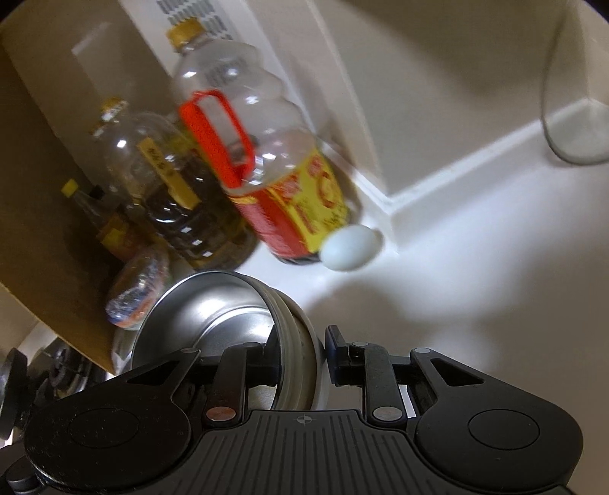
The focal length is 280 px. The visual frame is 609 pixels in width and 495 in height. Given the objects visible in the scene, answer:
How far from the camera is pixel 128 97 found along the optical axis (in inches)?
15.10

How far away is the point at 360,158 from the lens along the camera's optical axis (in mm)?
282

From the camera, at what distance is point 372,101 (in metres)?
0.20

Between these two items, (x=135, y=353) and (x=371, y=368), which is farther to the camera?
(x=135, y=353)

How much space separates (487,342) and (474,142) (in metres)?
0.20

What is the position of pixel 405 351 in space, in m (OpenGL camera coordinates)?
(0.088, -0.076, -0.228)

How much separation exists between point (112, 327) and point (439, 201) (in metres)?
0.53

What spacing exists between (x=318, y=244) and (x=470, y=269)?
0.16 m

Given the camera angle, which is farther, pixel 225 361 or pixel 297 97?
pixel 297 97

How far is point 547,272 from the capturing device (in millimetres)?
202

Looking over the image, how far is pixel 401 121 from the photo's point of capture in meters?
0.22

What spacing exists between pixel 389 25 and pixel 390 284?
23.9cm

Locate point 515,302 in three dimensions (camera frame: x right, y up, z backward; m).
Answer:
(0.191, -0.036, -0.204)

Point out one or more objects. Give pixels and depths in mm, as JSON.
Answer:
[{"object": "egg", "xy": [350, 248], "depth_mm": 288}]

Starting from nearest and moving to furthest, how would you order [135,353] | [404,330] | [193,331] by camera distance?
[135,353] < [193,331] < [404,330]

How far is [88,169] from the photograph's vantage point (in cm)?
44.7

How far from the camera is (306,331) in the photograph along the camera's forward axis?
12.3 centimetres

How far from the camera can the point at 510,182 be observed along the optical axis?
0.910ft
